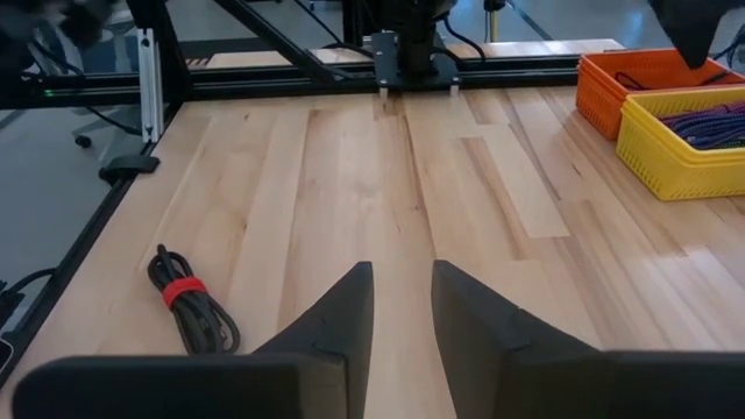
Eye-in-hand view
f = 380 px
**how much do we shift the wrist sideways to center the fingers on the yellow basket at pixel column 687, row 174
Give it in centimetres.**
Right 29.2 cm

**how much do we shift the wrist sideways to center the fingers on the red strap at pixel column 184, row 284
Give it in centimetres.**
Left 15.9 cm

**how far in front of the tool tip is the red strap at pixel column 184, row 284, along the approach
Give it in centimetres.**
16.6 cm

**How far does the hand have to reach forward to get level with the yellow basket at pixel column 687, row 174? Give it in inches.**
9.9 in

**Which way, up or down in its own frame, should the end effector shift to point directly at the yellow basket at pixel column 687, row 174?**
Down

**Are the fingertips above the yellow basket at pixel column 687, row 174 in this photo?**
No

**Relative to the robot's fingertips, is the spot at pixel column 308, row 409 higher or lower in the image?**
Lower

